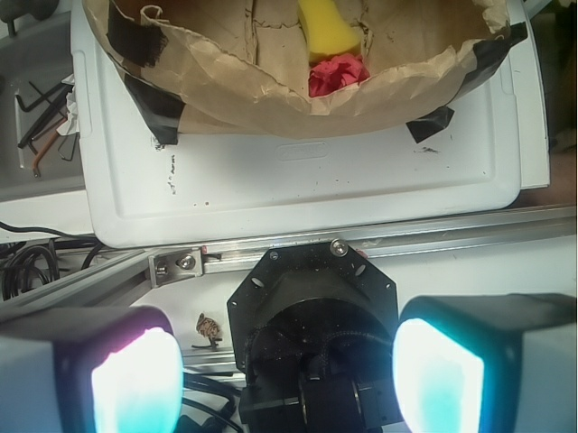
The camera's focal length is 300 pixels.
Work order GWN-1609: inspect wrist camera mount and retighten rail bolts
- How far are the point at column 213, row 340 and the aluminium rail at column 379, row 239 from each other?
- 21.3 centimeters
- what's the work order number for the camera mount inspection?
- GWN-1609
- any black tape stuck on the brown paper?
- Yes, there are pieces of black tape on the brown paper.
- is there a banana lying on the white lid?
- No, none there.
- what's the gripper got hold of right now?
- Nothing, it's empty.
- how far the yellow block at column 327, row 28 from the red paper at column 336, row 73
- 4.7 centimeters
